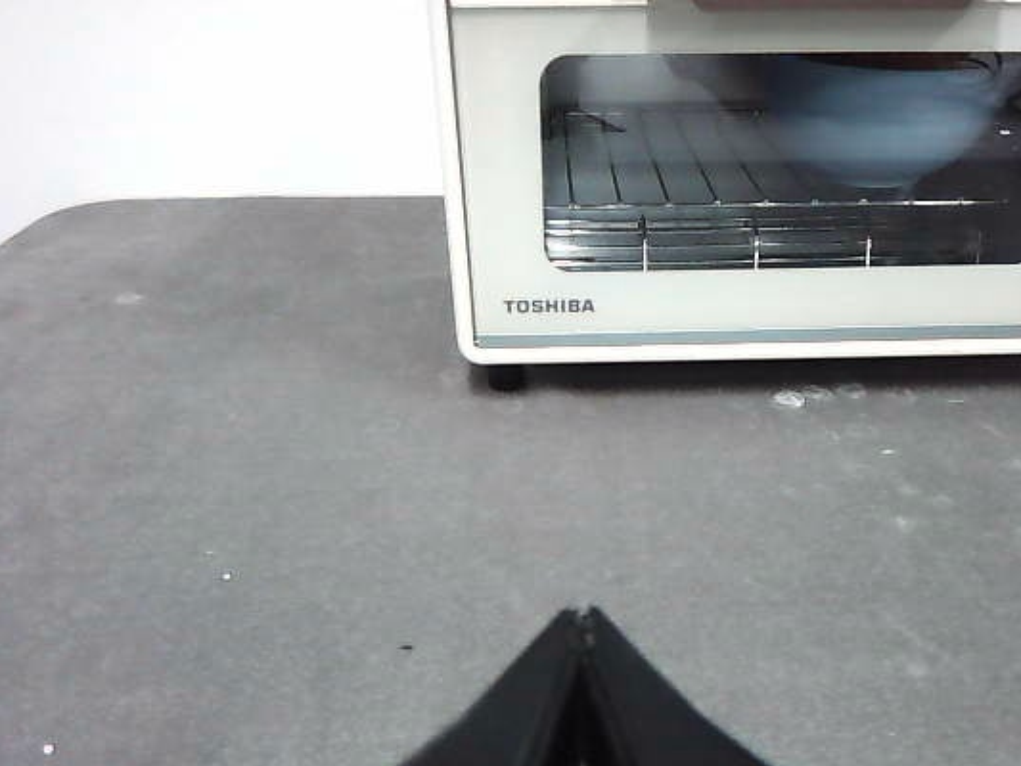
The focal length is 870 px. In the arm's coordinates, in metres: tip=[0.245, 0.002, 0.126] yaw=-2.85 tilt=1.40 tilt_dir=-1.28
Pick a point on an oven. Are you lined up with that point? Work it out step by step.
Oven: at (631, 234)
Where the gripper would land, going straight down: below the image
Offset right in the image ≈ 0.022 m
Offset up in the image ≈ 0.288 m
Image right, in the arm's axes = (cos(yaw), sin(yaw)) = (cos(-2.85), sin(-2.85)) = (-0.958, -0.287)
Image up, in the arm's axes = (-sin(yaw), cos(yaw)) = (0.287, -0.958)
Move = offset right × image right + offset up × image up = 0.022 × (-0.958, -0.287) + 0.288 × (0.287, -0.958) = (0.062, -0.282) m
Goal = tip + move = (0.245, 0.002) + (0.062, -0.282) = (0.307, -0.280) m
Length of the move = √(0.062² + (-0.282)²) = 0.289 m
Lined up (within 0.02 m)? 0.289 ≥ 0.02, so no
